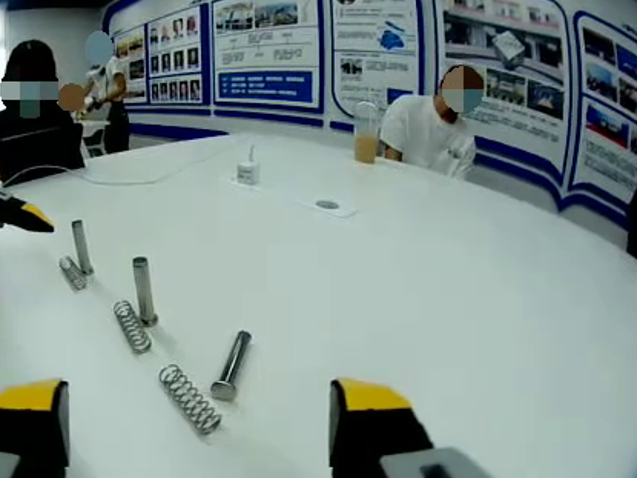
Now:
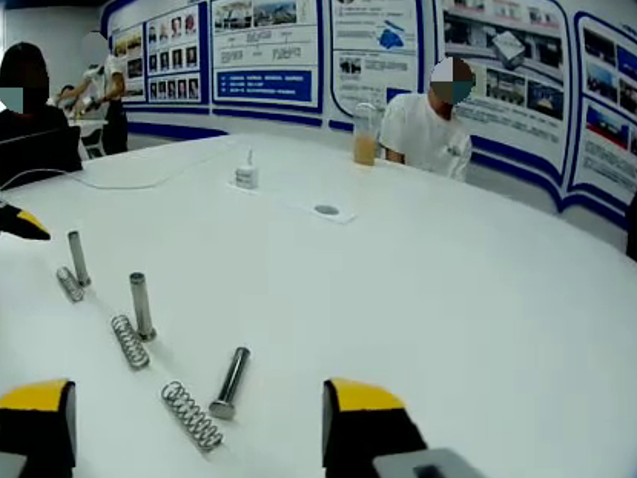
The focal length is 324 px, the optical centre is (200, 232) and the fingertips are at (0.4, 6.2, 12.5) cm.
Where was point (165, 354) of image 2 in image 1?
[166, 338]
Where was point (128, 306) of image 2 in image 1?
[130, 292]
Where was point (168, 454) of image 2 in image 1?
[165, 440]
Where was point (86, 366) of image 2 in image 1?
[87, 353]
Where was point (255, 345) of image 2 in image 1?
[256, 331]
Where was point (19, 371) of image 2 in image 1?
[20, 360]
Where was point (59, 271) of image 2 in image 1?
[62, 261]
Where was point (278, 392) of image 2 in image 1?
[279, 376]
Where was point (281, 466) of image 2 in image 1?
[281, 451]
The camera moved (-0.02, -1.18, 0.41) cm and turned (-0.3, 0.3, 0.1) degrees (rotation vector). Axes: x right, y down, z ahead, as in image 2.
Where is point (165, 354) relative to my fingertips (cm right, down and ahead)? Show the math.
Same point in image 1: (166, 338)
Lens distortion: too large to triangulate
Depth ≈ 23.4 cm
Right of the camera ≈ -2.7 cm
Down from the camera ≈ 9.2 cm
From the fingertips = (right, down, depth) − fingertips = (-2.7, 9.2, 23.4) − (0.4, 6.2, 12.5) = (-3.1, 3.0, 10.9) cm
If I closed now, would that point be between the fingertips? no
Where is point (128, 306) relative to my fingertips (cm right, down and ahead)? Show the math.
Same point in image 1: (130, 292)
Lens distortion: too large to triangulate
Depth ≈ 28.8 cm
Right of the camera ≈ -6.6 cm
Down from the camera ≈ 6.8 cm
From the fingertips = (right, down, depth) − fingertips = (-6.6, 6.8, 28.8) − (0.4, 6.2, 12.5) = (-7.0, 0.6, 16.3) cm
If I closed now, would that point be between the fingertips? no
